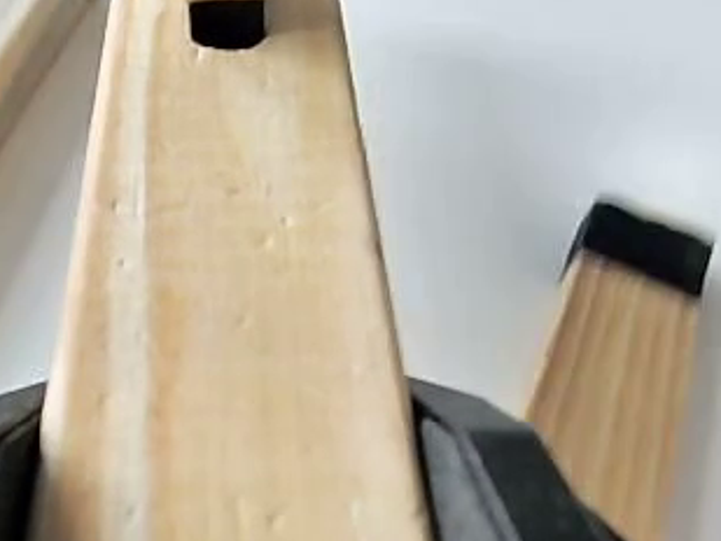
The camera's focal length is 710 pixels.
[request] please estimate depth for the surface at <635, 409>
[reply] About 0.128 m.
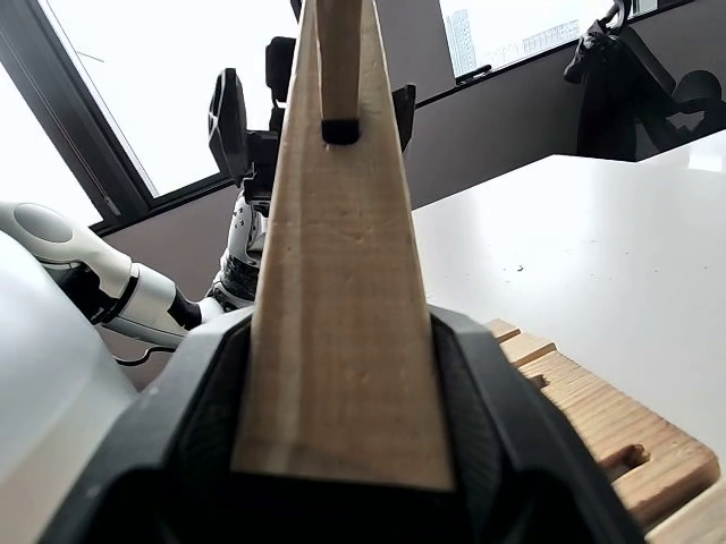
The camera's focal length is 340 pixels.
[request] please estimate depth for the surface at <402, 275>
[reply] About 0.090 m.
